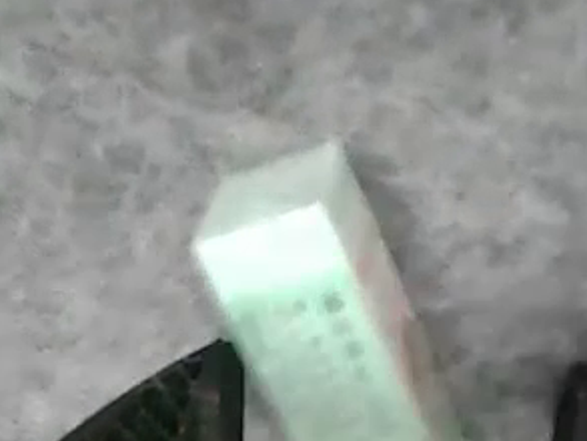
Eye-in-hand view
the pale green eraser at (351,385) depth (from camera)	4.2 inches
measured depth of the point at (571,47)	3.9 inches
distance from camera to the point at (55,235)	4.7 inches
